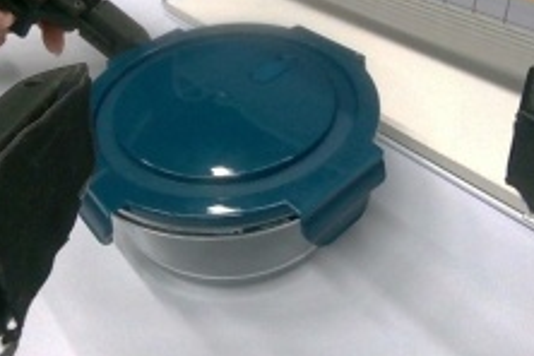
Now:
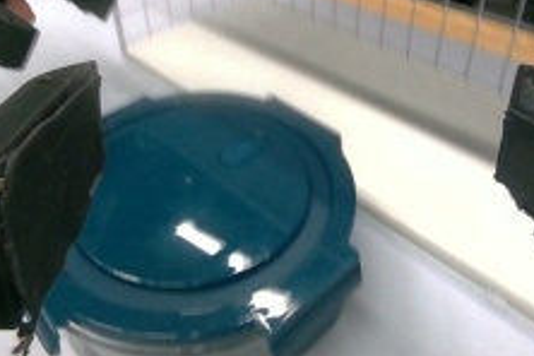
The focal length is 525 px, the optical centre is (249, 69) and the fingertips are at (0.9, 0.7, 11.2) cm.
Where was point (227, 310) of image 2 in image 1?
[259, 197]
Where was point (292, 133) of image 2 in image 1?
[319, 56]
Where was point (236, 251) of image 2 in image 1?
[266, 152]
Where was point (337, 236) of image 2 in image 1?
[362, 138]
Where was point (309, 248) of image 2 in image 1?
[336, 148]
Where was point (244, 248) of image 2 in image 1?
[273, 149]
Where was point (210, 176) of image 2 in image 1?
[239, 93]
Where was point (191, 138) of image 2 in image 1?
[222, 61]
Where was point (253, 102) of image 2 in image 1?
[280, 29]
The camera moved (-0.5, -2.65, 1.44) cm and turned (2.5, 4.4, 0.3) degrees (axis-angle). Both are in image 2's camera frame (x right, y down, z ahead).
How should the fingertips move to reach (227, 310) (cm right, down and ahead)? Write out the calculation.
Same point in image 1: (259, 197)
Lens distortion: small
Corrected for the turn = (259, 197) rotated by (-2.5, -4.4, -0.3) degrees = (219, 222)
Disparity in y = 222 - 310 = -88 px
Pixels from centre = 222 - 69 = 153 px
Depth = (focal length * move down - pixels from centre * move ahead) / disparity = (525 * (-2.65) - 153 * 1.44) / (-88) = (-1391.25 - 220.32) / (-88) = -1611.57 / (-88) = 18.3 cm
Right of the camera = (x - centre x) * depth / focal length = (227 - 249) * 18.3 / 525 = -0.8 cm
Down from the camera = (y - centre y) * depth / focal length = (310 - 69) * 18.3 / 525 = 8.4 cm
Offset = (right, down, depth) - fingertips = (-0.8, 8.4, 18.3) - (0.9, 0.7, 11.2) = (-1.7, 7.7, 7.1) cm
Between the fingers? no
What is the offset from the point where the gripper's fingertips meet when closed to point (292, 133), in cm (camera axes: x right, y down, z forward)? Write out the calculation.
Same point in image 1: (319, 56)
Lens distortion: small
Corrected for the turn = (319, 56) rotated by (-2.5, -4.4, -0.3) degrees = (278, 79)
Disparity in y = 79 - 133 = -54 px
Pixels from centre = 79 - 69 = 10 px
Depth = (focal length * move down - pixels from centre * move ahead) / disparity = (525 * (-2.65) - 10 * 1.44) / (-54) = (-1391.25 - 14.4) / (-54) = -1405.65 / (-54) = 26.0 cm
Right of the camera = (x - centre x) * depth / focal length = (292 - 249) * 26.0 / 525 = 2.1 cm
Down from the camera = (y - centre y) * depth / focal length = (133 - 69) * 26.0 / 525 = 3.2 cm
Offset = (right, down, depth) - fingertips = (2.1, 3.2, 26.0) - (0.9, 0.7, 11.2) = (1.2, 2.5, 14.8) cm
Between the fingers? no
